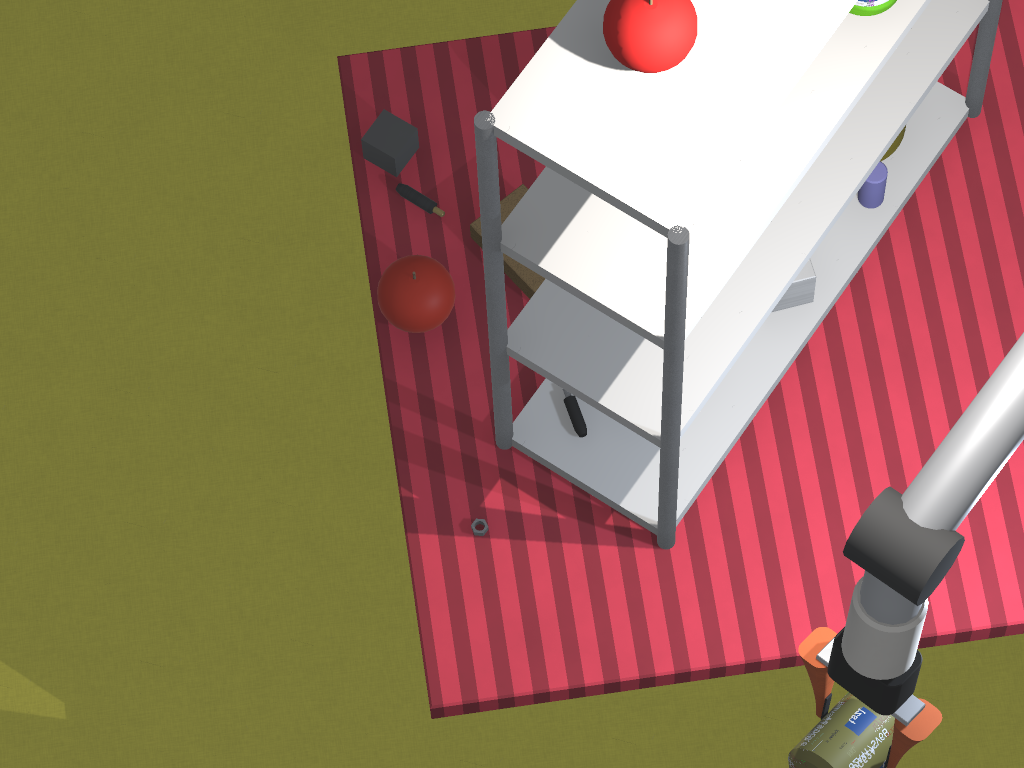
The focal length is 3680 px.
Q: How far off is pixel [364, 763] from pixel [819, 135]? I need it in feet. A rough figure will do. Format: JSON
A: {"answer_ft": 4}
Q: Is pixel [914, 167] less than 20 ft out from the lens? Format: JSON
A: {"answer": true}
Q: Range to the plug @ [419, 199]? I need it in feet. A rough figure will do. Format: JSON
A: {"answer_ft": 11}
